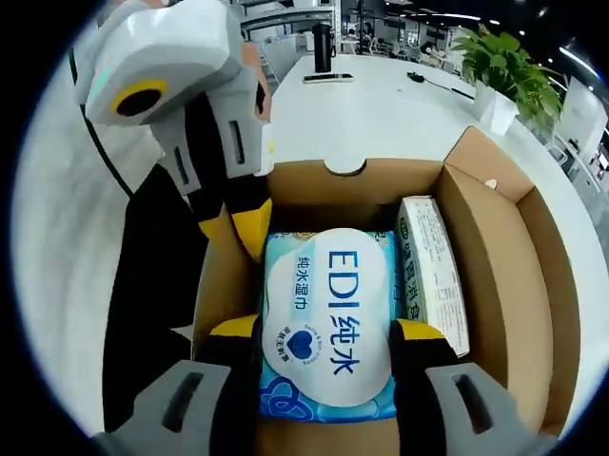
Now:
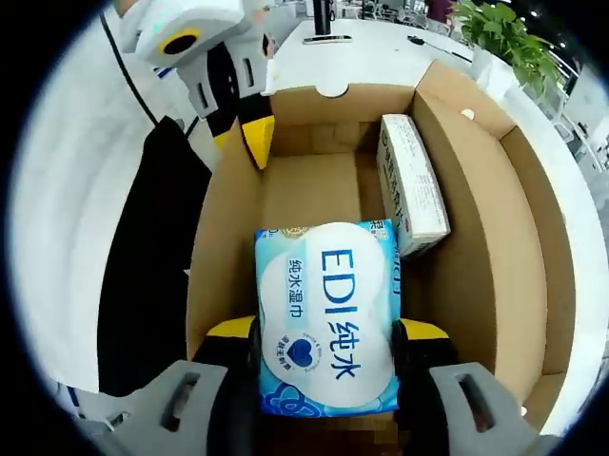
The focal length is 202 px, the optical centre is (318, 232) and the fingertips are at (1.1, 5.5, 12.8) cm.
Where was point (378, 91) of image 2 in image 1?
[399, 168]
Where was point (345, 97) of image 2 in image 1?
[361, 175]
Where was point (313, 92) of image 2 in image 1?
[321, 168]
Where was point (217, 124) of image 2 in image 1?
[201, 207]
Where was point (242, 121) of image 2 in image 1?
[231, 210]
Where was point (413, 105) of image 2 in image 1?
[439, 184]
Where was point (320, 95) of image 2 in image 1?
[329, 172]
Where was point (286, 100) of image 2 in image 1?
[287, 176]
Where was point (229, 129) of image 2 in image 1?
[217, 216]
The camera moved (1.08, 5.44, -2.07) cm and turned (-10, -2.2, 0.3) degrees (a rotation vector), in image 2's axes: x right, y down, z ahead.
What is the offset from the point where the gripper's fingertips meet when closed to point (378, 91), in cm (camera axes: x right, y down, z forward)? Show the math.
In image 1: (399, 168)
Lens distortion: too large to triangulate
Depth by eye ≈ 13.4 cm
Right of the camera ≈ 5.1 cm
Down from the camera ≈ -12.0 cm
Offset = (right, down, depth) - fingertips = (5.1, -12.0, 13.4) - (1.1, 5.5, 12.8) = (4.0, -17.5, 0.6) cm
Between the fingers? no
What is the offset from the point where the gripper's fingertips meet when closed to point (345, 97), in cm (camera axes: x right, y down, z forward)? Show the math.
In image 1: (361, 175)
Lens distortion: too large to triangulate
Depth by eye ≈ 14.2 cm
Right of the camera ≈ 2.3 cm
Down from the camera ≈ -11.6 cm
Offset = (right, down, depth) - fingertips = (2.3, -11.6, 14.2) - (1.1, 5.5, 12.8) = (1.2, -17.1, 1.4) cm
Between the fingers? no
